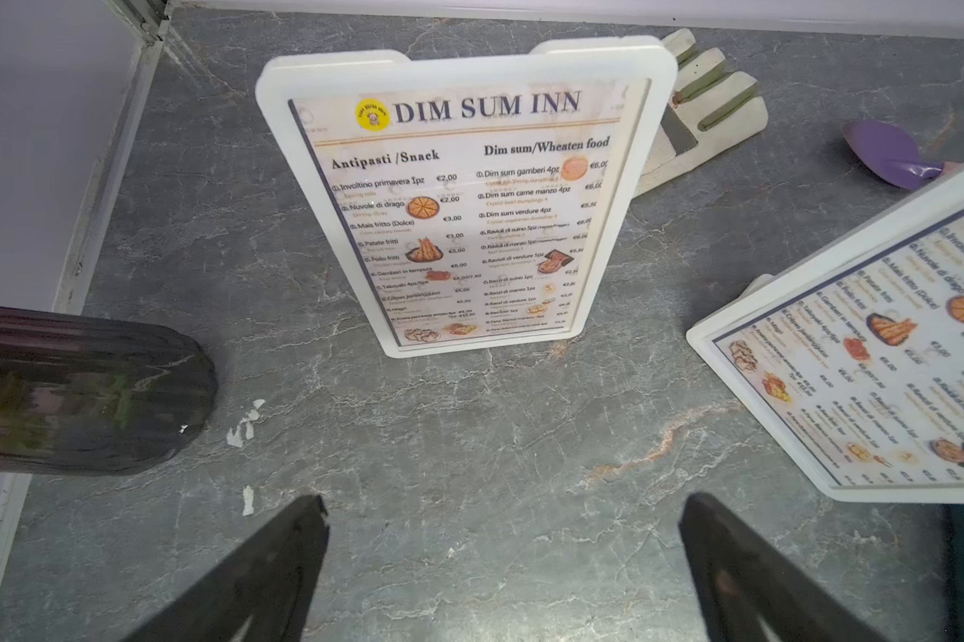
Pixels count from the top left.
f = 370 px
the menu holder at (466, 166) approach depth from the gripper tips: 12 cm
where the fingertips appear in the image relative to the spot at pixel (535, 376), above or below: Below
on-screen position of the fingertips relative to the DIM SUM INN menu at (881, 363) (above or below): Below
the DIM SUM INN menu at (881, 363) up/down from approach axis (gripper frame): 5 cm down
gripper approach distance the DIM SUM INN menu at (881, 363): 14 cm
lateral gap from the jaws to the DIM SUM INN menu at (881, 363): 25 cm right
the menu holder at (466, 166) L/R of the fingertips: Left
